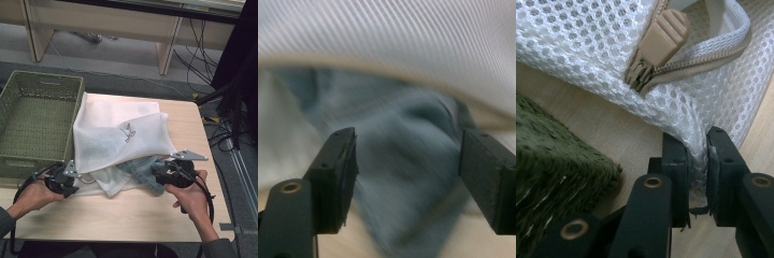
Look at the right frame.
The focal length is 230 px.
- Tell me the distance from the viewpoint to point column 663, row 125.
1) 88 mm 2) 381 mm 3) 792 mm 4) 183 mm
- 1
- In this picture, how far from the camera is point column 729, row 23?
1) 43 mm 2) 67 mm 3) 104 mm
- 3
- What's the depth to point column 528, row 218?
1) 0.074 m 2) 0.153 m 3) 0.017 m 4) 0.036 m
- 1
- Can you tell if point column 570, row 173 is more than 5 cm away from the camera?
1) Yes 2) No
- 1
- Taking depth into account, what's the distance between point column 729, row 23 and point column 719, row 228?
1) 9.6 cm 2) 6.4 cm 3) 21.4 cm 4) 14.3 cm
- 1
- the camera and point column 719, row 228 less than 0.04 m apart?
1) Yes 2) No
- 2
